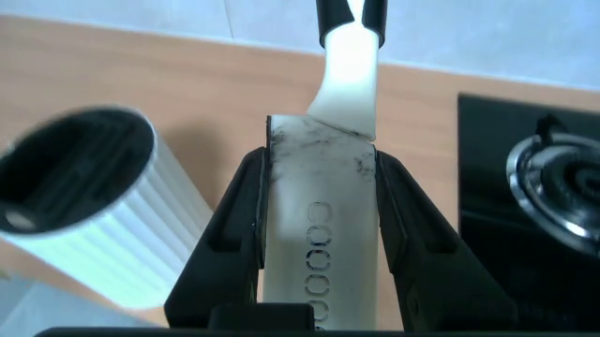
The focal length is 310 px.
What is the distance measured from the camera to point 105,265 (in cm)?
26.7

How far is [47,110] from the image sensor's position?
0.639 meters

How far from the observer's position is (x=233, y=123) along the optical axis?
57.9 cm

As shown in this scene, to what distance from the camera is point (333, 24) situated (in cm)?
13.4

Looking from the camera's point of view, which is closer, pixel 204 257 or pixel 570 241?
pixel 204 257

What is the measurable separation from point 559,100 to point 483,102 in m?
0.148

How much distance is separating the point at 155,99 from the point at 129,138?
39.7 centimetres

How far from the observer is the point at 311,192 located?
4.56 inches

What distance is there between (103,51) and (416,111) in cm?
77.2

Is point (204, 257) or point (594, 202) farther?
point (594, 202)

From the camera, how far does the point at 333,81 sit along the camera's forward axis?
129mm

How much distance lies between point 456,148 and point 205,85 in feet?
1.673

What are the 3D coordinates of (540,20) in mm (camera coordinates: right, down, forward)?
(422, -257, 524)

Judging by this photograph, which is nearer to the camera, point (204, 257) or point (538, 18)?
point (204, 257)

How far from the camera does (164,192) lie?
11.31 inches

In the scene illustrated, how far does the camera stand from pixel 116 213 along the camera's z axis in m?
0.242

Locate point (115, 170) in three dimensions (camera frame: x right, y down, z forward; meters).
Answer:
(-0.159, 0.003, 0.264)

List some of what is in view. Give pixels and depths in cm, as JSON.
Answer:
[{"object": "knife", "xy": [319, 225], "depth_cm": 11.4}]
